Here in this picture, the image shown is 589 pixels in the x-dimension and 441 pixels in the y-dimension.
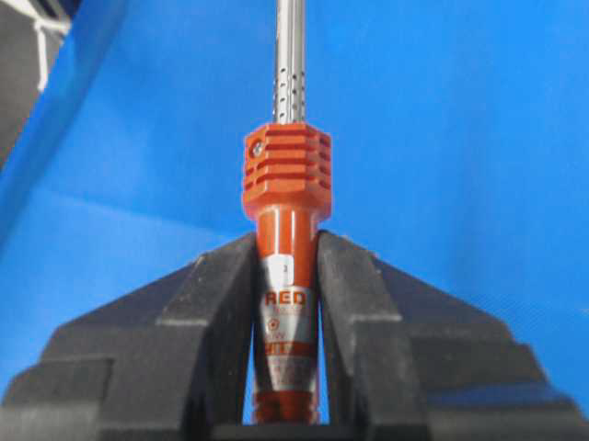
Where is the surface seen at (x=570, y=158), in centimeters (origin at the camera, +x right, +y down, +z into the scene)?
(12.0, -3.0, 25.6)

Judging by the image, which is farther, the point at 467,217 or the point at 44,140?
the point at 44,140

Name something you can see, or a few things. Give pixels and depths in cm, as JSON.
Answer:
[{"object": "soldering iron", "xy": [287, 183], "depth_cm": 14.9}]

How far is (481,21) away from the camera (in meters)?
0.284

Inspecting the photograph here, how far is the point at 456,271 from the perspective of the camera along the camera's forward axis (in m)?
0.242

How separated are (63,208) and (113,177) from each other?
0.027 m

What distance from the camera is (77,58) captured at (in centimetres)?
30.1

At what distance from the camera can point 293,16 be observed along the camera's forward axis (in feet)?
0.527

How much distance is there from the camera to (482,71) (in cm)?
27.4

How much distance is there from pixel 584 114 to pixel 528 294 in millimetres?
88

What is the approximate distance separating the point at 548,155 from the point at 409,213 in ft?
0.215

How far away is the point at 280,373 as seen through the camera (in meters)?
0.141

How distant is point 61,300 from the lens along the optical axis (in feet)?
0.851

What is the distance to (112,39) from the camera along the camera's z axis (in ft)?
1.012

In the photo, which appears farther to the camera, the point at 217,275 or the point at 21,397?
the point at 217,275

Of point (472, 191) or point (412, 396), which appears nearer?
point (412, 396)

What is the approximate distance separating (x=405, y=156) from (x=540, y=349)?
9.7 centimetres

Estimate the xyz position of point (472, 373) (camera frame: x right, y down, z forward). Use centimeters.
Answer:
(2.2, 1.8, 7.3)
